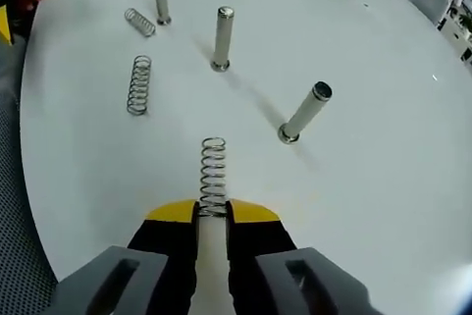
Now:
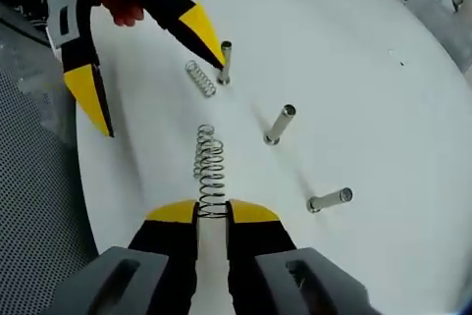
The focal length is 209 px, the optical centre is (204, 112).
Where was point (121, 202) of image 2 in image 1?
[53, 154]
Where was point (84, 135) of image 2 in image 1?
[27, 96]
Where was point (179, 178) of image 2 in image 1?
[113, 116]
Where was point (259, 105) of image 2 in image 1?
[205, 37]
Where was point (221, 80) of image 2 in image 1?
[161, 21]
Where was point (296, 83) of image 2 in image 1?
[247, 18]
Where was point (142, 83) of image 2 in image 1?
[84, 39]
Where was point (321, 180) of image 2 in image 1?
[291, 104]
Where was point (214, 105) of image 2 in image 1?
[154, 43]
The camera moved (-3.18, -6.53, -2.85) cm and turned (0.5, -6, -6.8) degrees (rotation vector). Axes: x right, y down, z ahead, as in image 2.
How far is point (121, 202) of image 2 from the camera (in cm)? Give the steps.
Match in image 1: (53, 154)
Lens distortion: too large to triangulate
Depth by eye: about 17.6 cm
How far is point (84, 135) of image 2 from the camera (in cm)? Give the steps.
Match in image 1: (27, 96)
Lens distortion: too large to triangulate
Depth by eye: about 21.4 cm
